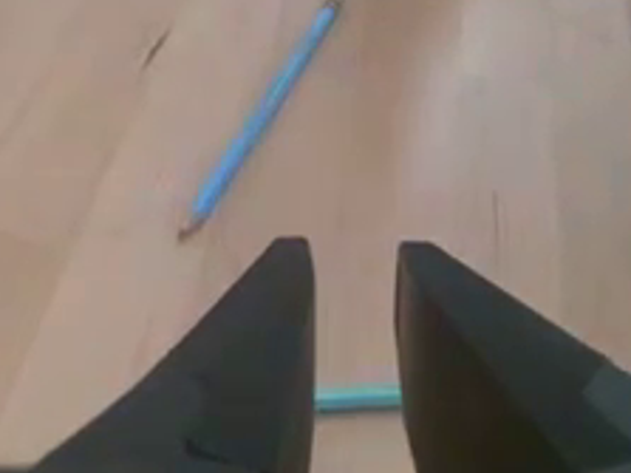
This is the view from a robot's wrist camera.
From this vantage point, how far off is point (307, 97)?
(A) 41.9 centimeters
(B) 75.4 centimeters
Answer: A
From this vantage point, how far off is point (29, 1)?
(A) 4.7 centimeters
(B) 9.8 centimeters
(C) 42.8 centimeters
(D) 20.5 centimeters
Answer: C
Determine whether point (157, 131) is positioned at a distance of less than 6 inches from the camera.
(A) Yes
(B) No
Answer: B
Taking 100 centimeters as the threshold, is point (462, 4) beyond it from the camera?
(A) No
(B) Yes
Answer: A
